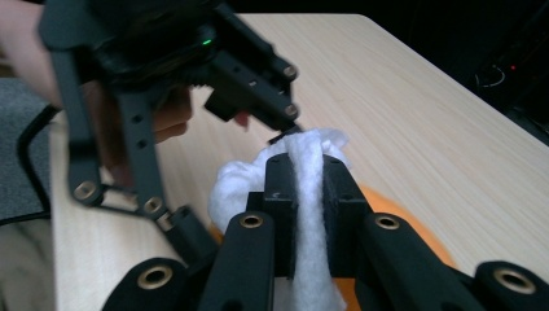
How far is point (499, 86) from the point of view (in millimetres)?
1538

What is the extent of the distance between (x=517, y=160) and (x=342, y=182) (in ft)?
1.394

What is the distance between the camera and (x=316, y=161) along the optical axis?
0.092 meters

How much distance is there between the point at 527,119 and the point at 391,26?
96.5cm

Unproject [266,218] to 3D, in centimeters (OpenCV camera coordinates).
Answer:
(-0.2, 1.5, 6.8)

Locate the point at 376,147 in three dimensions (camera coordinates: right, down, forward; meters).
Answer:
(0.121, -0.010, 0.334)

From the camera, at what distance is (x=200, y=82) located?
5.26 inches

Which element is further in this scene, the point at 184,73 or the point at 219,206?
the point at 184,73

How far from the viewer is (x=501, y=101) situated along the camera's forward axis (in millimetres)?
1477

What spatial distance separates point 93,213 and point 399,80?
45.4cm

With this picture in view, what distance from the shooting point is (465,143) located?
1.238 ft

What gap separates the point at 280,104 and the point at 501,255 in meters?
0.272

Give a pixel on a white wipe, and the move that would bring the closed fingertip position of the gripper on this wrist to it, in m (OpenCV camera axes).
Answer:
(304, 188), offset (0.001, 0.004, -0.024)

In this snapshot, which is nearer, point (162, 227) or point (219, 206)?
point (219, 206)

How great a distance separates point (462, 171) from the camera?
1.101ft

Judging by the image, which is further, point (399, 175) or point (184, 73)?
point (399, 175)

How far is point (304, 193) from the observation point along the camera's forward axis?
0.088 m

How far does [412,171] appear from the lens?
1.042 feet
